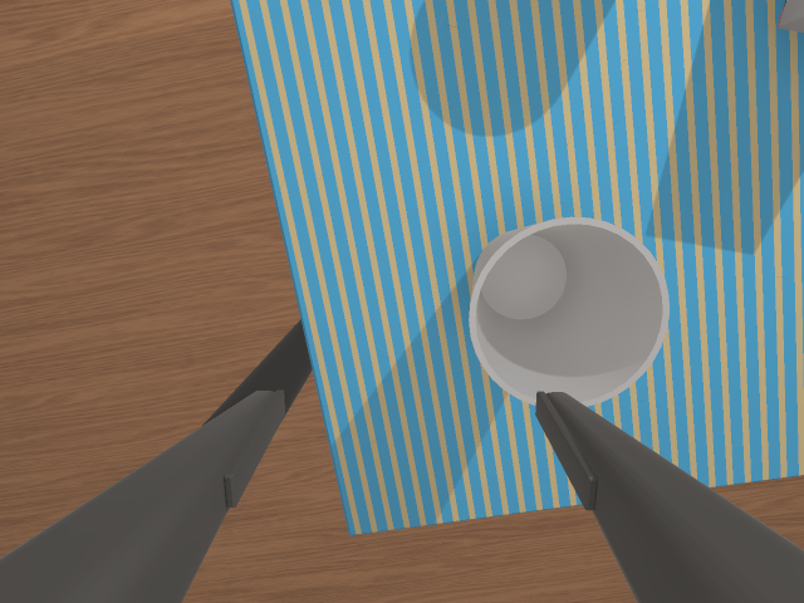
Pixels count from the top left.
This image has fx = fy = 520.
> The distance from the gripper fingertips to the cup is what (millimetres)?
About 219 mm from the cup.
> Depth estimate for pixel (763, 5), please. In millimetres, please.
I'd say 300 mm.
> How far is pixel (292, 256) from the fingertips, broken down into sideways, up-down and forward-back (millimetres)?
Estimate: 78 mm to the left, 2 mm up and 221 mm forward.
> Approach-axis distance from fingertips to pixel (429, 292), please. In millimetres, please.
Roughly 219 mm ahead of the tips.
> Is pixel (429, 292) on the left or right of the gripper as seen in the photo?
I'd say right.
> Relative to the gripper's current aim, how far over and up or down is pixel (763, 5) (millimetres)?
I'd say 204 mm to the right and 150 mm up.
